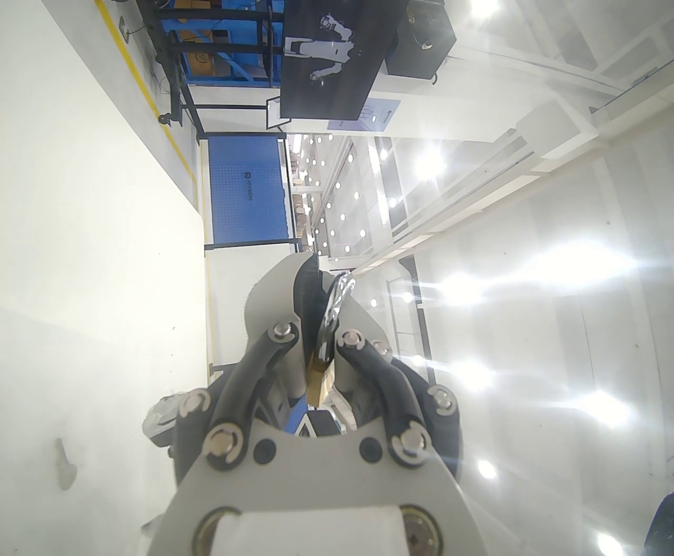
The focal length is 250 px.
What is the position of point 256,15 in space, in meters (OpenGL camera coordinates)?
(-0.467, 1.715, -1.527)

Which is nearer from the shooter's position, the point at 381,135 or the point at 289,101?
the point at 289,101

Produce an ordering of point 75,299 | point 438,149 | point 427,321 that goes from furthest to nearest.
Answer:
point 427,321
point 438,149
point 75,299

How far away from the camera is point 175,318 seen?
44.6cm

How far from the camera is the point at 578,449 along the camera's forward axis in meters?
3.76

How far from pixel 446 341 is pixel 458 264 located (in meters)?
1.82

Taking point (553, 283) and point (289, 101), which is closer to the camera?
point (289, 101)

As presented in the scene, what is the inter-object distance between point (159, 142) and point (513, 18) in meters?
4.93

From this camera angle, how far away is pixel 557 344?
4.14m

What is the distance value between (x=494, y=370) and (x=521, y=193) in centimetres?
350.7

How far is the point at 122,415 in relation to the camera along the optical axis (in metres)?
0.27

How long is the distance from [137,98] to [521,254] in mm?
5870

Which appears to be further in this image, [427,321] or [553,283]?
[427,321]

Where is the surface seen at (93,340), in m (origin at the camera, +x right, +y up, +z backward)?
(-0.228, -0.062, -0.233)

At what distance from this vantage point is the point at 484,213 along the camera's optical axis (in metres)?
5.18

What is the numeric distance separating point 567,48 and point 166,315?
5836mm

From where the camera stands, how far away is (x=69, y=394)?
0.641 ft

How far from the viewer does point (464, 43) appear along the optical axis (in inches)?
115.17

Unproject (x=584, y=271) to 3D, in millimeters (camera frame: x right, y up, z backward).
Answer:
(4167, 84, -3833)

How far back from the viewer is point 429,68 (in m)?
2.80

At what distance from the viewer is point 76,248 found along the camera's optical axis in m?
0.22

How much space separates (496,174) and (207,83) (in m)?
4.89

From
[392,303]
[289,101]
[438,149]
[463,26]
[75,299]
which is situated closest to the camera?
[75,299]
